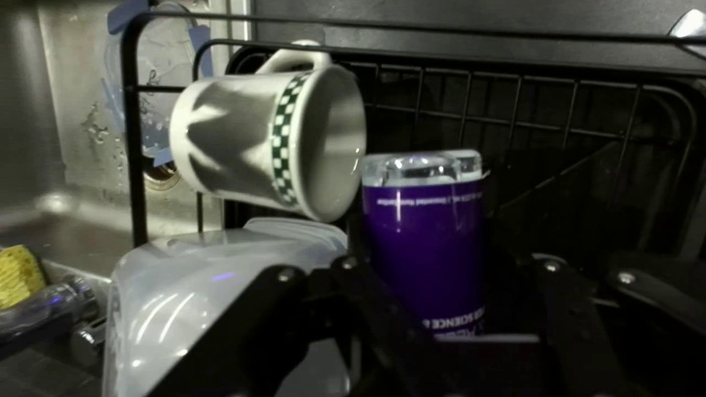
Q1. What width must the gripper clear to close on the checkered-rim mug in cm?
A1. About 11.5 centimeters.

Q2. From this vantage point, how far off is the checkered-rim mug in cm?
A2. About 19.7 centimeters.

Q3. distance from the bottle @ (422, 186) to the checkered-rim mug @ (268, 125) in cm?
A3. About 9.0 centimeters.

